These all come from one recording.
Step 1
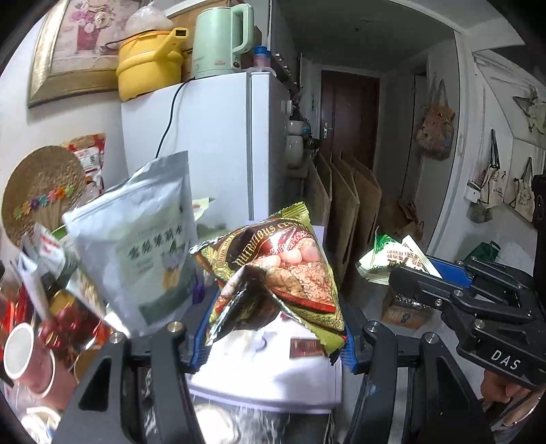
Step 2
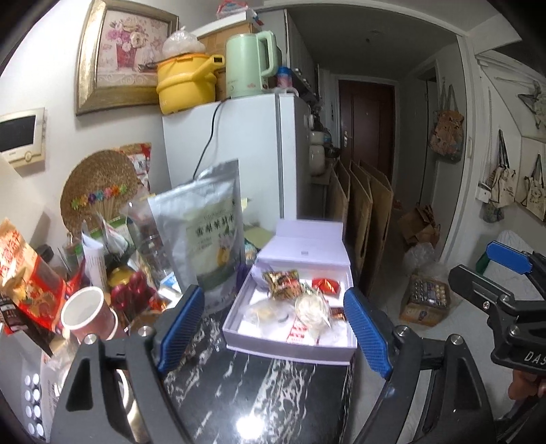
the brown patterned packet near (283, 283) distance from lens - 421mm
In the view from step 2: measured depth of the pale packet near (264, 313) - 379mm
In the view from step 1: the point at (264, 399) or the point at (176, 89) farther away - The point at (176, 89)
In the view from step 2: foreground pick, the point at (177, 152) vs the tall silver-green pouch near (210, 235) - The tall silver-green pouch near (210, 235)
